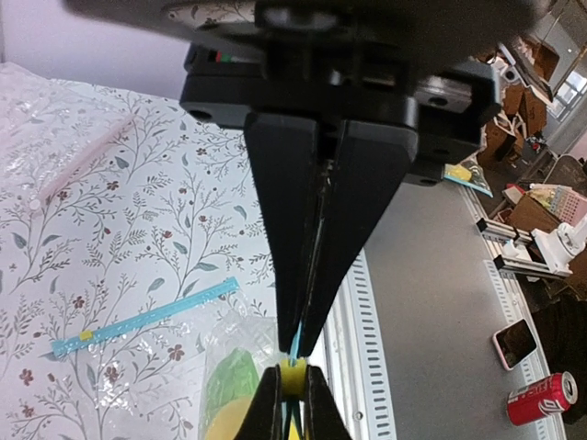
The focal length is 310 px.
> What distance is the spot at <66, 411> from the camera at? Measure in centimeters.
The depth is 20.7cm.
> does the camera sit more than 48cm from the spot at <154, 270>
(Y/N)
N
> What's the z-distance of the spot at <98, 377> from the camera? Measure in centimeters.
I'd say 24.3cm.
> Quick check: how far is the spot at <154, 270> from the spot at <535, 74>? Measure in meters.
About 0.865m.
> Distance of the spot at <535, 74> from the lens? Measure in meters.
Approximately 0.537m.
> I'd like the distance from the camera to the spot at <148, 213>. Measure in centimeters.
Close to 38.9cm.
